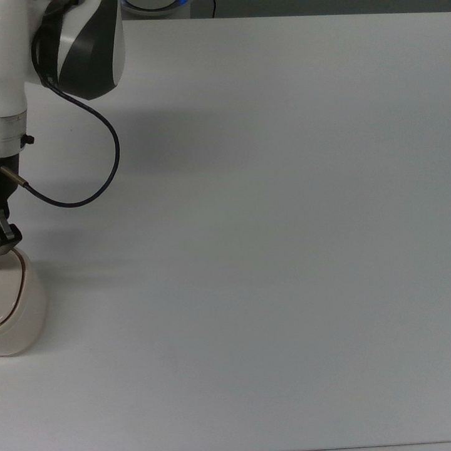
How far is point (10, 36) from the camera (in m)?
0.537
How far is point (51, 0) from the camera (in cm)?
62.4
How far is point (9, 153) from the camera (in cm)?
60.2
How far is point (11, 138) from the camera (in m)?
0.594
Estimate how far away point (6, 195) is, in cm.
63.5
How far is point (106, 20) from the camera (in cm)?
61.4
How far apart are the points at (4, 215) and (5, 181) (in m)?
0.043
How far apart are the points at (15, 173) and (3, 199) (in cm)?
3.4
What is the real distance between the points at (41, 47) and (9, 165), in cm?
13.3
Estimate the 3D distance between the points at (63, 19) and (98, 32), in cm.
4.1
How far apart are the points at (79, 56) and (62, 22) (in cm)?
4.1
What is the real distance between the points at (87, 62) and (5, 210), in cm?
19.1
